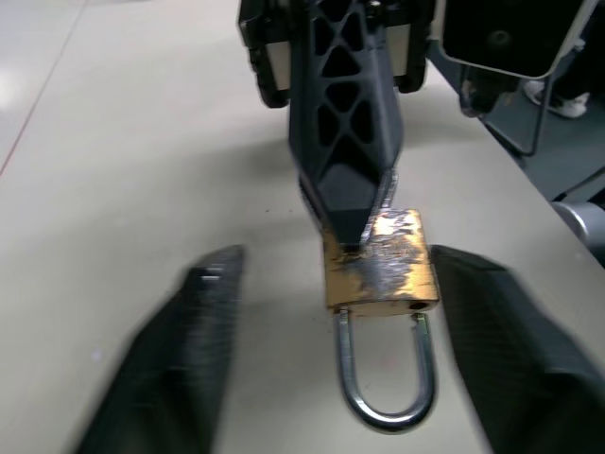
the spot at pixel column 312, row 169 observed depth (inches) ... 3.7
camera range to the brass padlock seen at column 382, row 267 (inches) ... 3.8
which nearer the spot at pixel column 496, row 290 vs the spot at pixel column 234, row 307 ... spot at pixel column 496, row 290
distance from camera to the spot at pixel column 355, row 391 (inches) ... 3.6
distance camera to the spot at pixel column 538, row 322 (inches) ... 2.5
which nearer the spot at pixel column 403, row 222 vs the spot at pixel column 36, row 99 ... spot at pixel column 403, row 222
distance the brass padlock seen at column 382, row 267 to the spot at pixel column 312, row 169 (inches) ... 1.2
